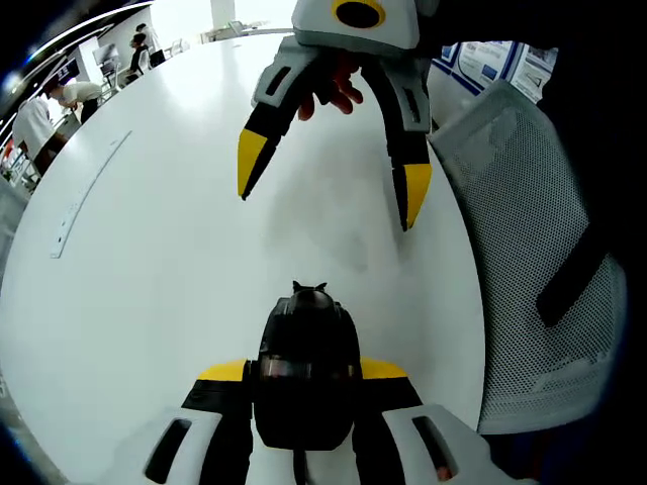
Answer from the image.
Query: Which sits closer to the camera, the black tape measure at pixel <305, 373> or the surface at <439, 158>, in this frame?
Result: the black tape measure at pixel <305, 373>
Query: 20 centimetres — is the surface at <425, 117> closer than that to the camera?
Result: yes
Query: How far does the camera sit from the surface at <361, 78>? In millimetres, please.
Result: 401 millimetres
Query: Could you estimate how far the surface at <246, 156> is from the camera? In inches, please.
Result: 5.2 inches
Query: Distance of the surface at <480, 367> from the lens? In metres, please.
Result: 0.148 metres
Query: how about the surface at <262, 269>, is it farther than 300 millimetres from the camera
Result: no
